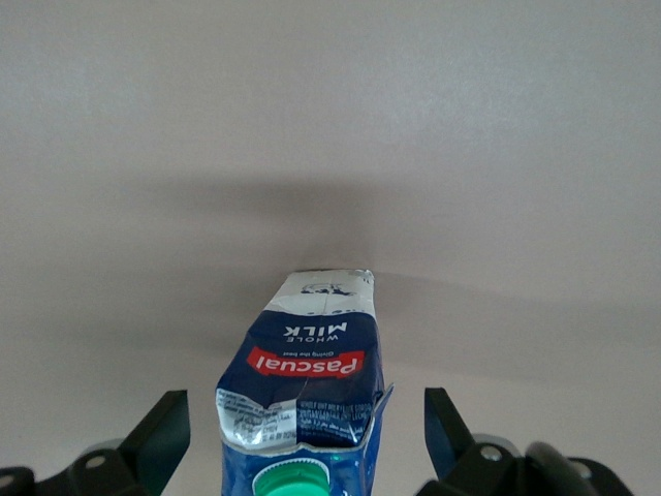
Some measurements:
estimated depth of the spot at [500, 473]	10cm
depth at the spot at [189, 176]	34cm
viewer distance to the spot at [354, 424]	15cm
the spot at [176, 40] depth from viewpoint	31cm
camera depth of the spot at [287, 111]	32cm
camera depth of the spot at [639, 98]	29cm
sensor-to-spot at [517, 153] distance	31cm
